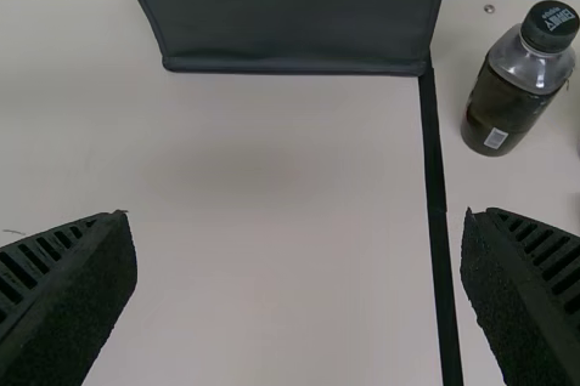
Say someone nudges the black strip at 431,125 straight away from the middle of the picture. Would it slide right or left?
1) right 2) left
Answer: 1)
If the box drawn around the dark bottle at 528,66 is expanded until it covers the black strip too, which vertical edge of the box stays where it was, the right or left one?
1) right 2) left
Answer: 1)
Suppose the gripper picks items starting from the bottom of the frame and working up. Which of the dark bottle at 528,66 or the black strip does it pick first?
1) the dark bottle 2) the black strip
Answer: 2)
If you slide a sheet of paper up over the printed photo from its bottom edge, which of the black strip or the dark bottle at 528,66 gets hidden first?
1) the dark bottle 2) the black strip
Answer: 2)
